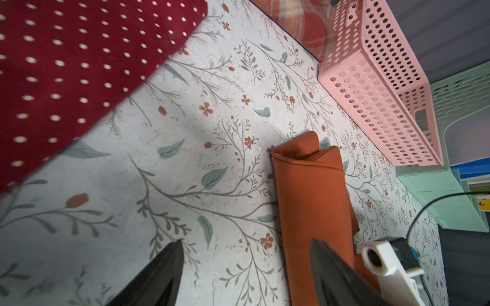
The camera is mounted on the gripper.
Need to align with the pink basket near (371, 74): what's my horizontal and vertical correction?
7.7 inches right, 2.7 inches up

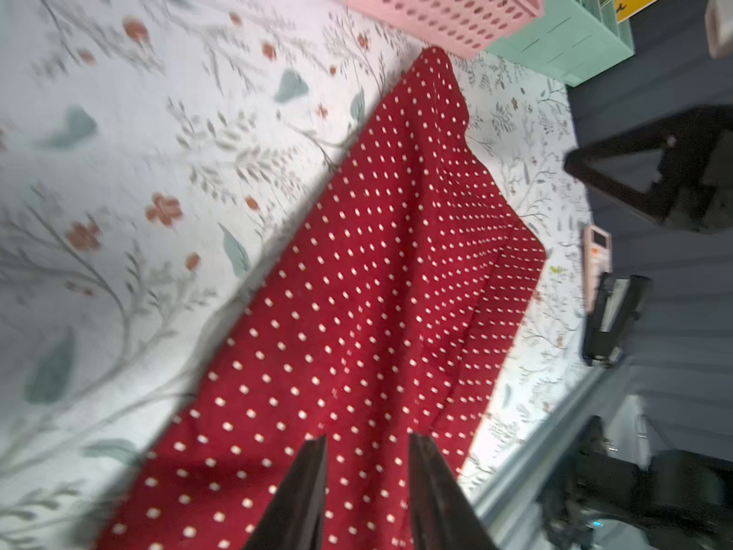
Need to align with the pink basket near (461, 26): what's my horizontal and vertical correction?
3.8 inches right, 6.1 inches up

